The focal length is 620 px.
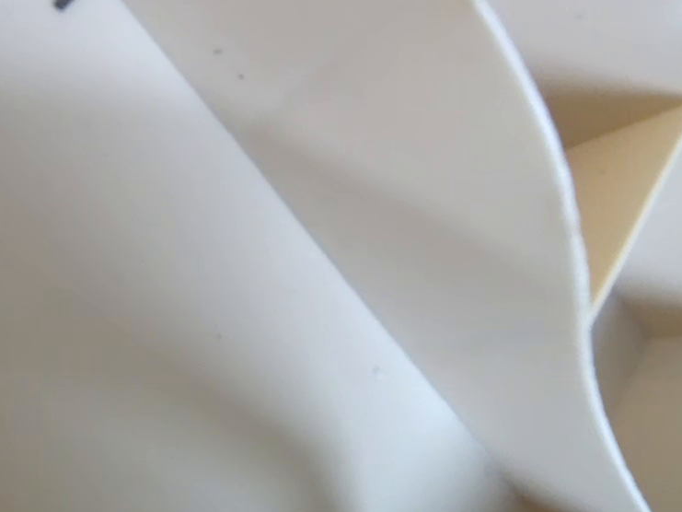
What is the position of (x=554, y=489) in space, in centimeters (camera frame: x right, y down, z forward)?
(3.4, 3.8, 12.4)

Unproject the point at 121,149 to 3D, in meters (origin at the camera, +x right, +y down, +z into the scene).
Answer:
(-0.035, -0.016, 0.095)

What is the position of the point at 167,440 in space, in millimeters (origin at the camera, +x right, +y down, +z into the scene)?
(-26, 27, 92)

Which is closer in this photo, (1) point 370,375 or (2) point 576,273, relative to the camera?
(2) point 576,273

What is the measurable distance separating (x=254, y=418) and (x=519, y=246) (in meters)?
0.046

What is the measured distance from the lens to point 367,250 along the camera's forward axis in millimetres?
109

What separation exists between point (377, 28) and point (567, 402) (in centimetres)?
6.1

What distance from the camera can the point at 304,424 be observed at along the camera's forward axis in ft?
0.351

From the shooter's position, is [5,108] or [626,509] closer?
[5,108]

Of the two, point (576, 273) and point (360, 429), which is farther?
point (360, 429)

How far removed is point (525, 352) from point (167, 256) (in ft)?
0.183

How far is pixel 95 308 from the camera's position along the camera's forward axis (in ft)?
0.289

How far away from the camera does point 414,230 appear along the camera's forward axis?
10.0cm

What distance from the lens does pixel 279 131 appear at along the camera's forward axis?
101 mm

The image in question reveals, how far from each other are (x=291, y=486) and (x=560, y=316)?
0.046 m

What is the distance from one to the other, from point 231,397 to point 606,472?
59mm

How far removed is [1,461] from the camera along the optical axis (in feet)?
0.251

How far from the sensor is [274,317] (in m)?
0.107

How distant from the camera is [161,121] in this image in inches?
3.95

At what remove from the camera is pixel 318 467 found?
0.353 feet

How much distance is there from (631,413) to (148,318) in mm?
106
